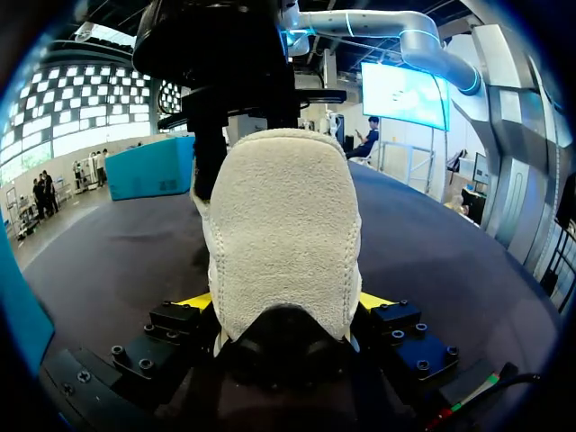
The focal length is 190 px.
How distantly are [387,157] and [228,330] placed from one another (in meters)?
4.54

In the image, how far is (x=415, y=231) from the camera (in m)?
0.24

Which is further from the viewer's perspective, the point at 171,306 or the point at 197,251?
the point at 197,251

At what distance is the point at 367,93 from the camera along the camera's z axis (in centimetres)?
153.8

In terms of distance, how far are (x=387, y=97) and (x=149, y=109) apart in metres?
6.54

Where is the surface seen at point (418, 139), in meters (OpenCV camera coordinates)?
(2.312, -1.423, 2.515)

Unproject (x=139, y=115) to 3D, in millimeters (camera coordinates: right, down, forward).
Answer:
(-4642, -3314, 3973)

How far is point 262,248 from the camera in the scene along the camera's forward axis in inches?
2.82

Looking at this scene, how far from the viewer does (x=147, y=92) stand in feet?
12.58

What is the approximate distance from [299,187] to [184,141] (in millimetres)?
453

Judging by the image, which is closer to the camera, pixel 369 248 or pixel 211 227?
pixel 211 227

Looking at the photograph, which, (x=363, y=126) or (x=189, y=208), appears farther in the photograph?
(x=363, y=126)

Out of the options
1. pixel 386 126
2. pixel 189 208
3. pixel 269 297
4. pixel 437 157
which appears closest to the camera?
pixel 269 297

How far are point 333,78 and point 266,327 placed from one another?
552.3 centimetres

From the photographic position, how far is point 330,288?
0.231ft

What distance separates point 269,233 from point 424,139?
11.738 ft

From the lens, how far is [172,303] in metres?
0.07

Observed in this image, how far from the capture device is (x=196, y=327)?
0.07 meters

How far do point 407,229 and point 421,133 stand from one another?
339.0 centimetres

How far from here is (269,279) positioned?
70 mm

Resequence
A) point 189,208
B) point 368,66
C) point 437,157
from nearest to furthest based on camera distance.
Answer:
point 189,208, point 368,66, point 437,157

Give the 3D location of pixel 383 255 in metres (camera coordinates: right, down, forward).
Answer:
(0.110, 0.040, 0.194)

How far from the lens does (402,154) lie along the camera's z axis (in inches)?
122.95
